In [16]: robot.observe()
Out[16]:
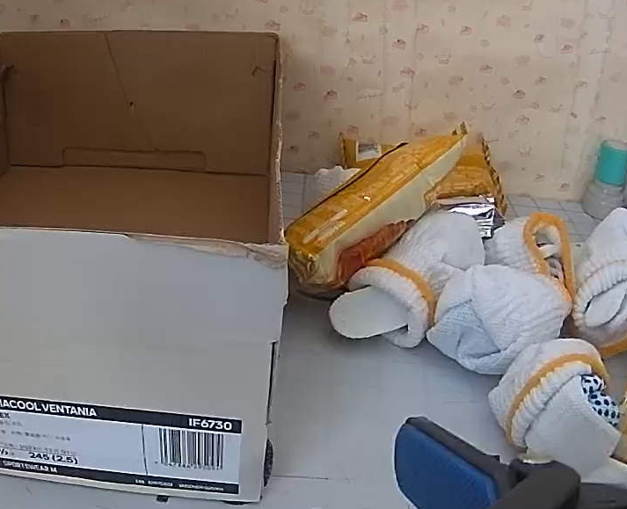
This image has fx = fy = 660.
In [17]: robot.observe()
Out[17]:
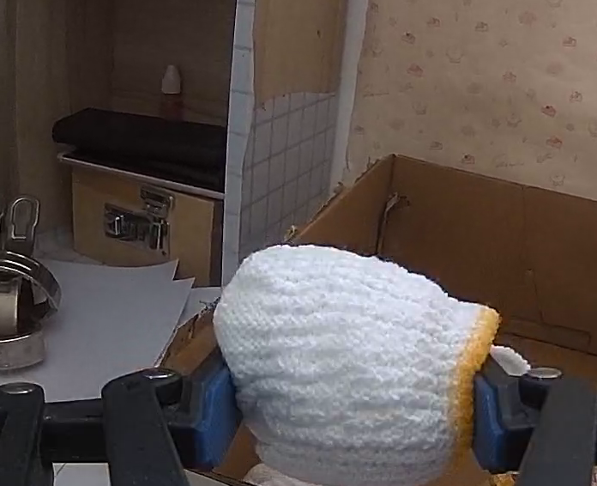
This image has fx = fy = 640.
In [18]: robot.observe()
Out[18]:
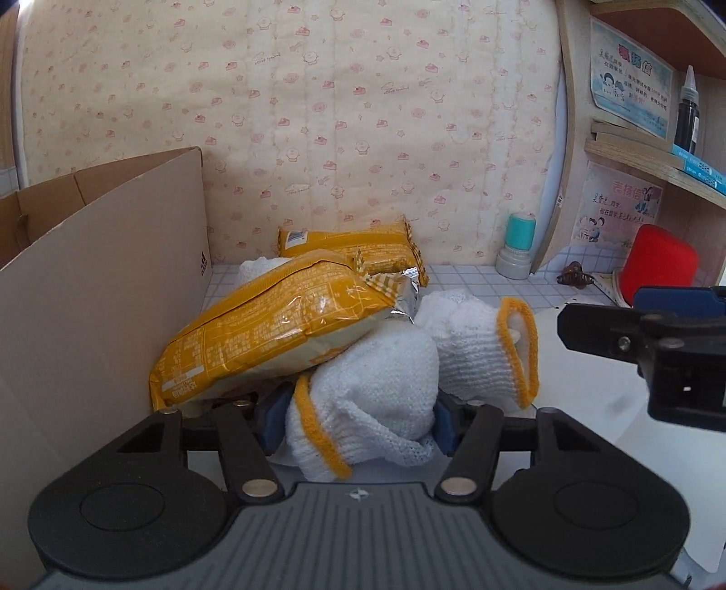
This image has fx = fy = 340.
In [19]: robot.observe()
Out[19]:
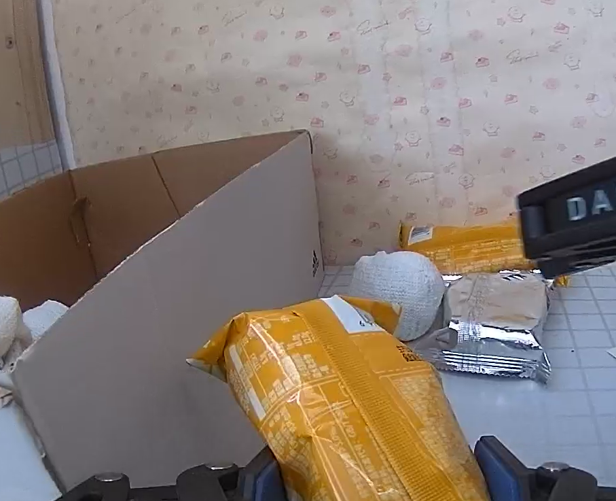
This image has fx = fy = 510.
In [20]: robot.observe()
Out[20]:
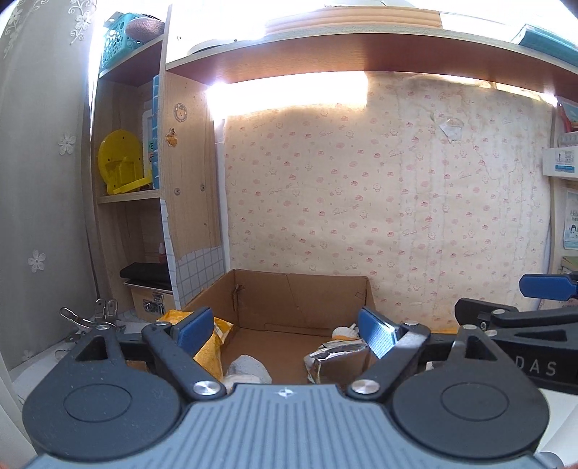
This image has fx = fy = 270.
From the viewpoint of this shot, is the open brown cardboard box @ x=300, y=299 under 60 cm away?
yes
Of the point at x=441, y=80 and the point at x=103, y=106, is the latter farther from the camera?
yes
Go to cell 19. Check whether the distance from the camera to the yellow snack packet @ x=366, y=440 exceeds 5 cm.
yes
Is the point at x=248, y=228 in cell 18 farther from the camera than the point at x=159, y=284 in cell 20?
no
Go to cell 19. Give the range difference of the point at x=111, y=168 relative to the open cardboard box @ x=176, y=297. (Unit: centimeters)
24.6
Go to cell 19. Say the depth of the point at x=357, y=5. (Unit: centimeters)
33.8
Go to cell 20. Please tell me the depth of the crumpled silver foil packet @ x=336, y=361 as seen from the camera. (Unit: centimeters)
27.3
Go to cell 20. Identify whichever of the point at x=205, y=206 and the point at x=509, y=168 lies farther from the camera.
point at x=205, y=206
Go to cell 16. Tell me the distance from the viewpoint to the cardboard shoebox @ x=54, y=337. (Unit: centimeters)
20.1
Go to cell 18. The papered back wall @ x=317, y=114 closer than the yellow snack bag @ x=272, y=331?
no
